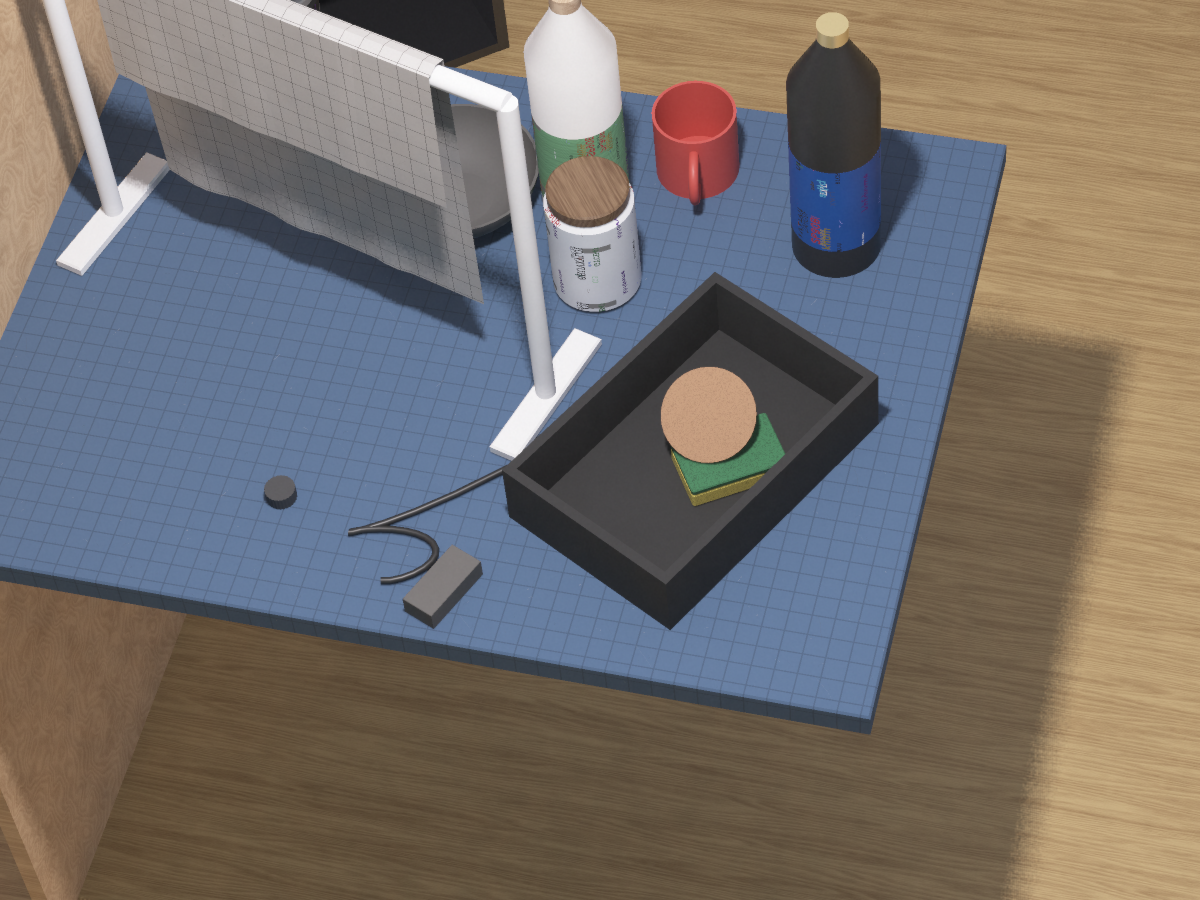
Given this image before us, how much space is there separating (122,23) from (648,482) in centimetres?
64.5

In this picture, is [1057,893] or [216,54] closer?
[216,54]

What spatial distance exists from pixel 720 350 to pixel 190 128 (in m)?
0.55

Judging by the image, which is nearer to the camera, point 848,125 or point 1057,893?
point 848,125

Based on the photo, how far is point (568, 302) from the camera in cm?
325.1

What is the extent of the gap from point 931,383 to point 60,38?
887 mm

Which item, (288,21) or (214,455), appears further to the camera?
(214,455)

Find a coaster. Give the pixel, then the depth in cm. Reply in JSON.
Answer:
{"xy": [708, 415], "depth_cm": 310.2}

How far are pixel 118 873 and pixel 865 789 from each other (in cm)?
85.4

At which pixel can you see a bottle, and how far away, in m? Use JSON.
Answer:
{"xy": [574, 89], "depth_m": 3.125}

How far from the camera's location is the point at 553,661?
301.8 centimetres

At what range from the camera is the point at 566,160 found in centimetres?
320.8

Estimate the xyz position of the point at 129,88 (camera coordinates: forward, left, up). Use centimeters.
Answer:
(347.4, 49.0, 37.7)

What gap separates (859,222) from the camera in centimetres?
319.9

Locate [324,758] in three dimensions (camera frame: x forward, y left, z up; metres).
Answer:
(3.859, 0.319, -0.357)

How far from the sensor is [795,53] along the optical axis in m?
4.46

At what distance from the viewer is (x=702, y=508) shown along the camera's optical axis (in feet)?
10.18

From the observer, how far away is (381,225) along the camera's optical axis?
3144 millimetres

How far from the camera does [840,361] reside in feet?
10.18
